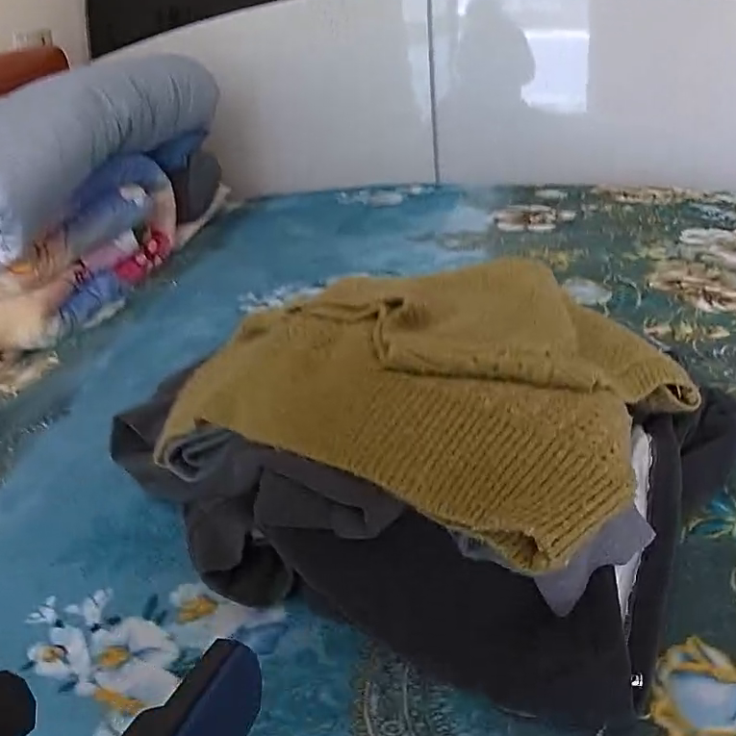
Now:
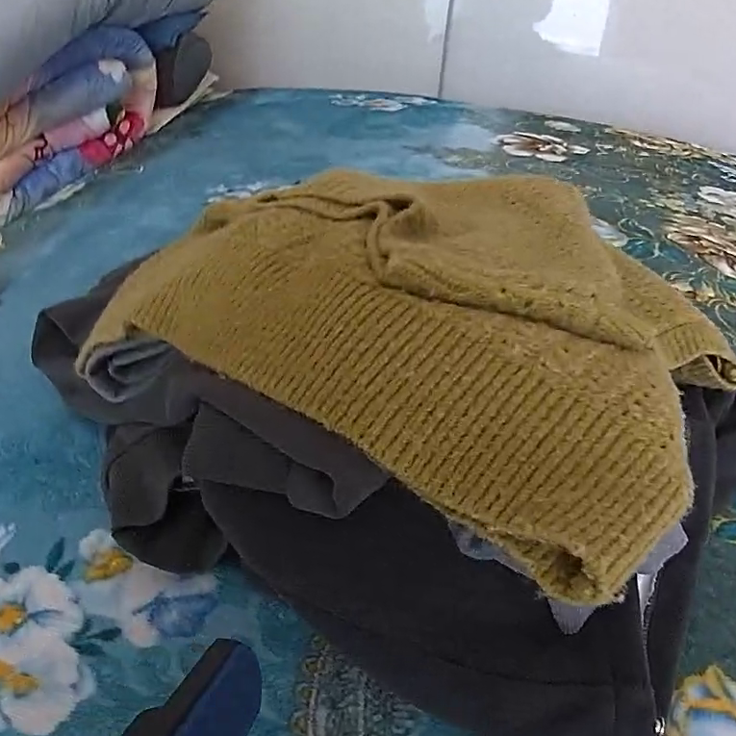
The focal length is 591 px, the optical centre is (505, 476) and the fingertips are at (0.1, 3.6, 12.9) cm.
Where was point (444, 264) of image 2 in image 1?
[430, 348]
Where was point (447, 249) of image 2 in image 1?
[432, 335]
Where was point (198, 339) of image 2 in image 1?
[255, 424]
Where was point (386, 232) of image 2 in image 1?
[386, 328]
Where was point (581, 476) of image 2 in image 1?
[538, 485]
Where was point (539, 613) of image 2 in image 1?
[532, 600]
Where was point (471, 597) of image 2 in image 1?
[477, 592]
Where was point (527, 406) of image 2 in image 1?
[497, 442]
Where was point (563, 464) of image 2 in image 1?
[524, 478]
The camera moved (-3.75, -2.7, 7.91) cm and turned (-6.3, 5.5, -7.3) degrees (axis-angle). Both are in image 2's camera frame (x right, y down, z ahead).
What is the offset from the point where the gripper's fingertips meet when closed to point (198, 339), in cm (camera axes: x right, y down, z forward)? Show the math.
Same point in image 1: (255, 424)
Lens distortion: too large to triangulate
Depth by eye: about 24.7 cm
Right of the camera: about -14.5 cm
Down from the camera: about -6.5 cm
Offset = (right, down, depth) - fingertips = (-14.5, -6.5, 24.7) - (0.1, 3.6, 12.9) = (-14.6, -10.1, 11.8) cm
Would the fingertips close on that exact spot? no
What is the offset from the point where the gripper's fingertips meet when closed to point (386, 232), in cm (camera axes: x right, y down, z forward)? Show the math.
Same point in image 1: (386, 328)
Lens distortion: too large to triangulate
Depth by eye: about 28.4 cm
Right of the camera: about -6.2 cm
Down from the camera: about -12.7 cm
Offset = (right, down, depth) - fingertips = (-6.2, -12.7, 28.4) - (0.1, 3.6, 12.9) = (-6.3, -16.3, 15.5) cm
Would the fingertips close on that exact spot? no
